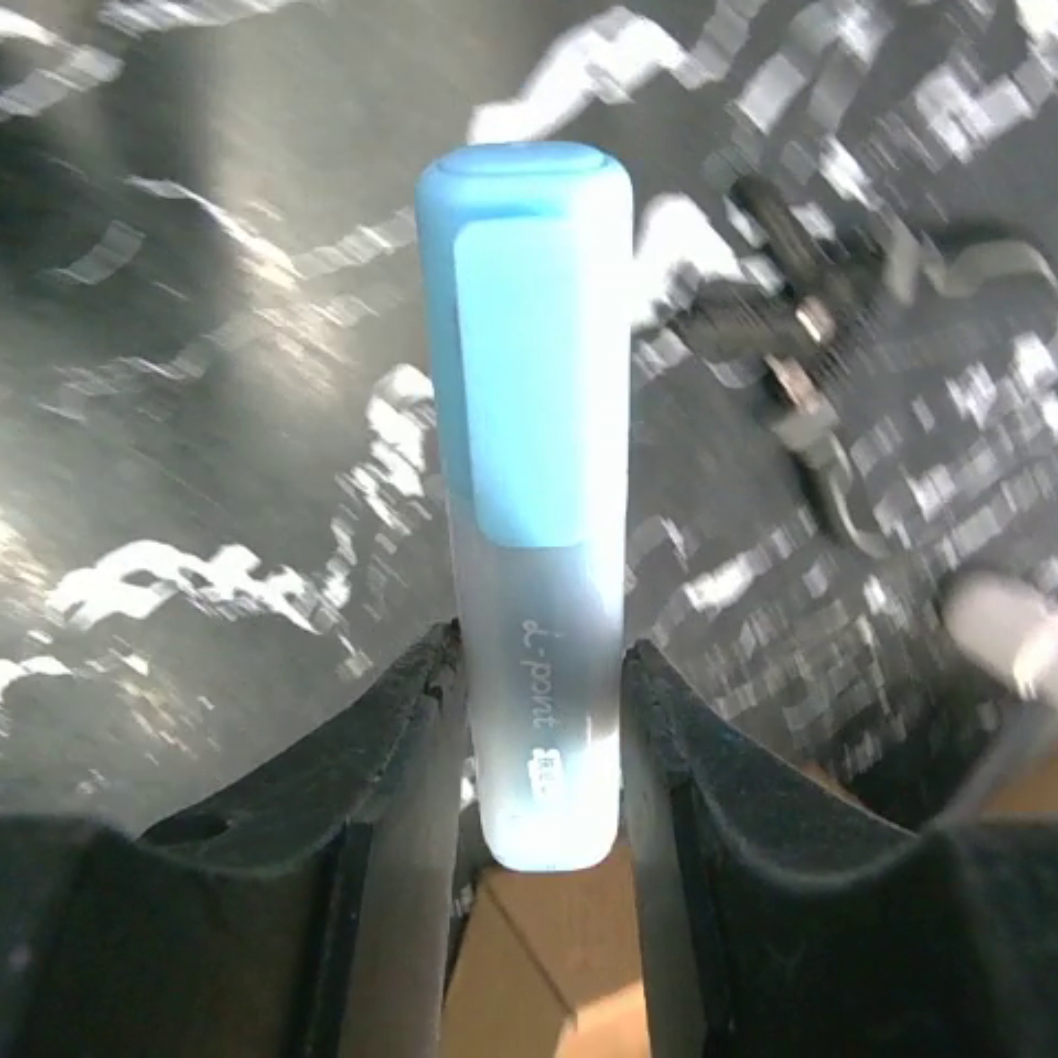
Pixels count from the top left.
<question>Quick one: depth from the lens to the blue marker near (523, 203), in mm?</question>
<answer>94 mm.</answer>
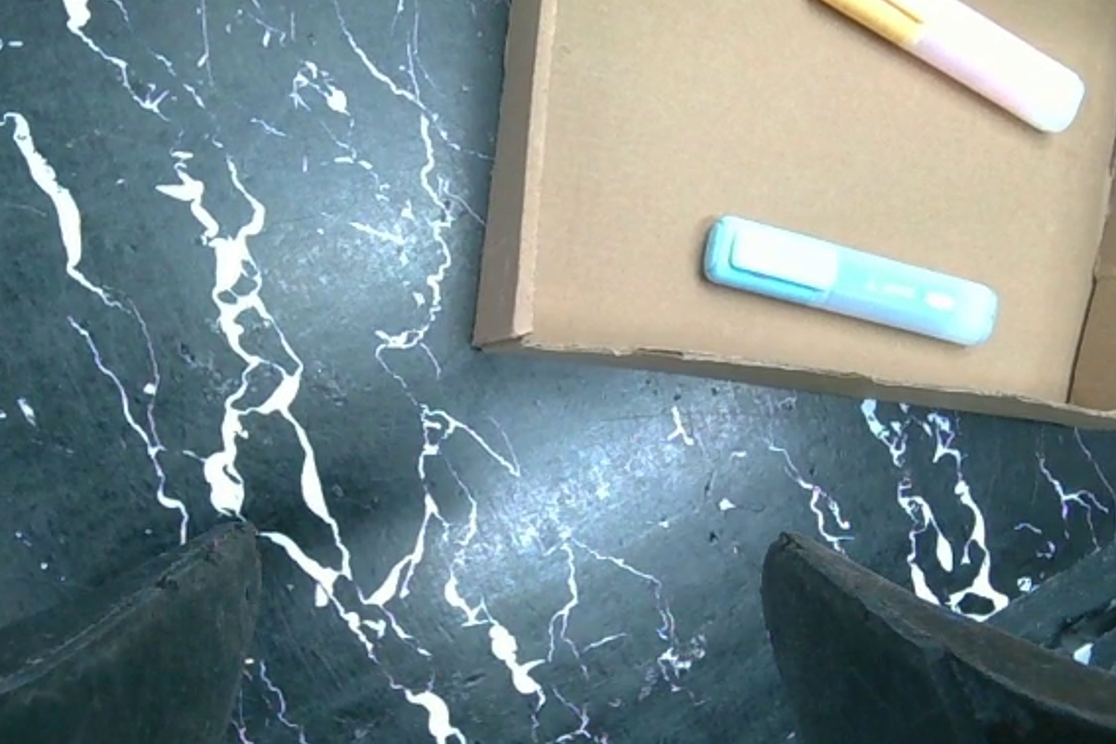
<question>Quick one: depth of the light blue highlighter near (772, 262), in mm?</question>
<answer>296 mm.</answer>
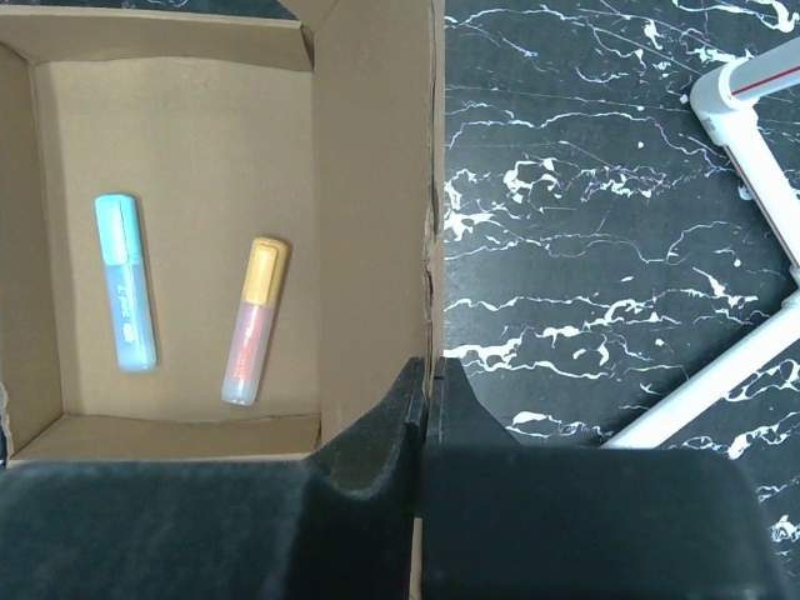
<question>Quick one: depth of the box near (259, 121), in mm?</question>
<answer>363 mm.</answer>
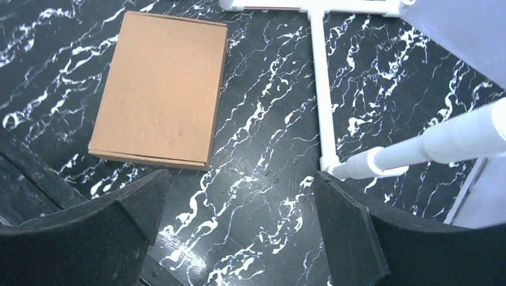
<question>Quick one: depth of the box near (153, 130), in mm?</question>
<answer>408 mm.</answer>
